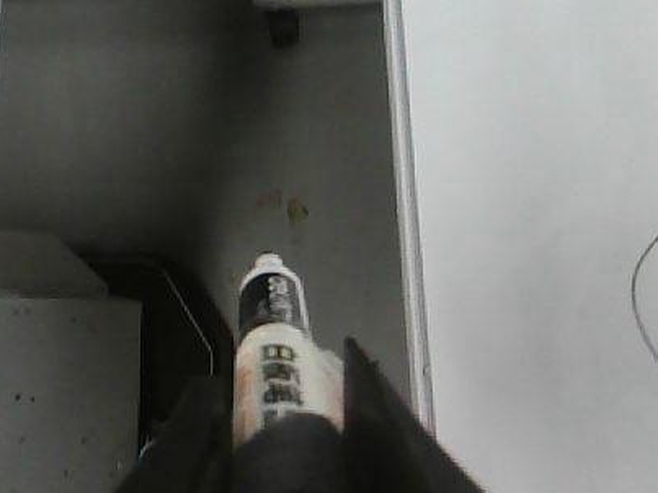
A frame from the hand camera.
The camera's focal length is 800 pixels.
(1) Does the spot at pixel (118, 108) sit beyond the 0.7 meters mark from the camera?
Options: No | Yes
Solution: Yes
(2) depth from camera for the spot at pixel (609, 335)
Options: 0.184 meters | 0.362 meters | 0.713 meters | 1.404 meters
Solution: 0.362 meters
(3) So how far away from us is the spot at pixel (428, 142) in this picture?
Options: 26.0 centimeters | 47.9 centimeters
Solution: 47.9 centimeters
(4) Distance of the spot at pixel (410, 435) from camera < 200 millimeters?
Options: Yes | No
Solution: Yes
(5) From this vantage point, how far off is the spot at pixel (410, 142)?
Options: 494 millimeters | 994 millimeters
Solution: 494 millimeters
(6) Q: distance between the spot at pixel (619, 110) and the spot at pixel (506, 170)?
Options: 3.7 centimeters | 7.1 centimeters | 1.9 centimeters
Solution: 7.1 centimeters
